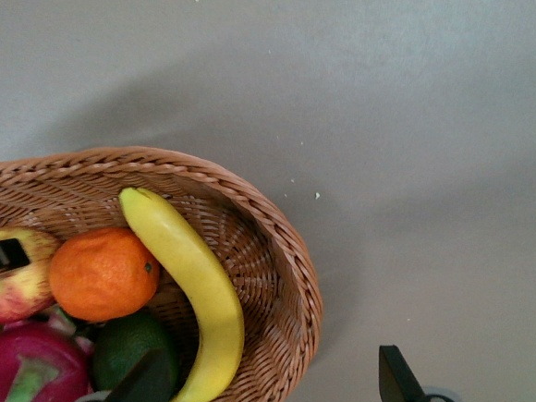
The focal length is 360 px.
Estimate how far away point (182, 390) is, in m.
0.287
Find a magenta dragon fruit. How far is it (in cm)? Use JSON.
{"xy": [38, 371], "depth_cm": 25.9}
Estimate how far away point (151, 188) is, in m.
0.278
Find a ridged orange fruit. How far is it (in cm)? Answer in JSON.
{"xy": [102, 274], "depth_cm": 25.4}
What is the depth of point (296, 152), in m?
0.299
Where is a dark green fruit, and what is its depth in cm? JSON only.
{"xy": [129, 347], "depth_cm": 27.6}
